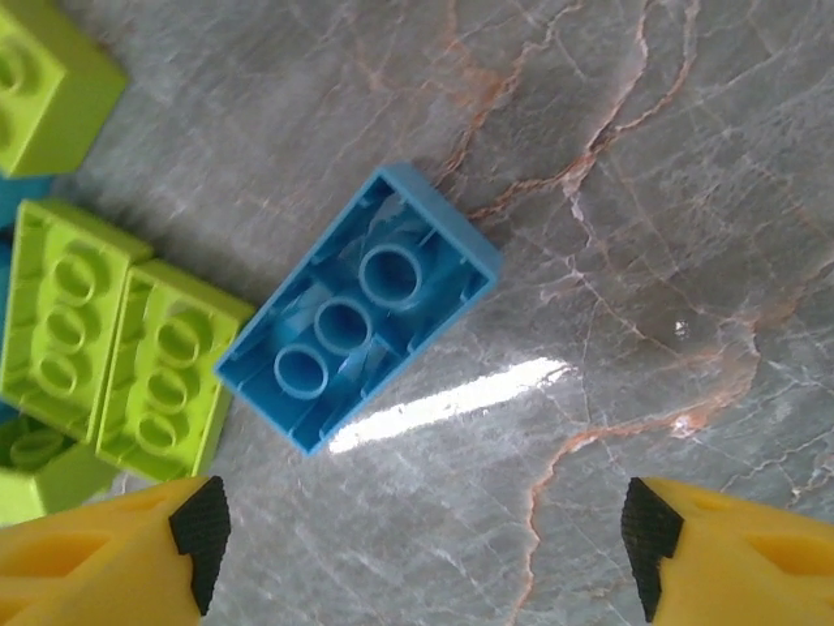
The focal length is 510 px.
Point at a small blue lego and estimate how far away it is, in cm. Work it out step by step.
Position in the image: (400, 264)
Opposite edges: (304, 260), (407, 363)
Size in pixels = √((407 - 304)² + (363 - 260)²) = 146 px
Physical size ≈ 3.1 cm
Depth = focal length · physical size / size in pixels = 510 · 3.1 / 146 = 10.8 cm
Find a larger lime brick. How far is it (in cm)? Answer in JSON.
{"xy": [71, 261], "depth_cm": 13.4}
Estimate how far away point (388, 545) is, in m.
0.16
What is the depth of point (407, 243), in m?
0.10
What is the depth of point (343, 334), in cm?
11.3
